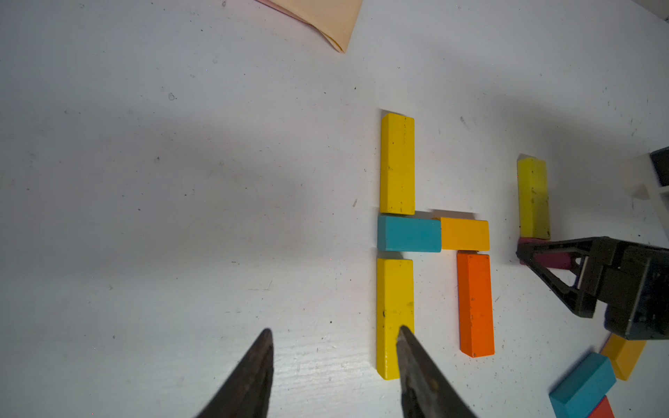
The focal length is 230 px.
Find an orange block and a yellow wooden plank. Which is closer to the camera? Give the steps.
Orange block: pixel (475, 288), depth ≈ 22.9 cm
Yellow wooden plank: pixel (533, 177), depth ≈ 27.4 cm
Depths: 22.9 < 27.4
Closer: orange block
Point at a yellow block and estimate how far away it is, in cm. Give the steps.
Location: (393, 272)
Opposite edges: (377, 319), (413, 319)
Size in the image = 413 - 377 = 36 px
True size ≈ 3.2 cm
Depth = focal length · true size / size in the image = 230 · 3.2 / 36 = 20.4 cm
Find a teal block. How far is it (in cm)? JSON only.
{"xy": [405, 234], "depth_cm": 21.2}
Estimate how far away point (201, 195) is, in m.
0.180
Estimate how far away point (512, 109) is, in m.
0.298
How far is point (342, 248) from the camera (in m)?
0.208
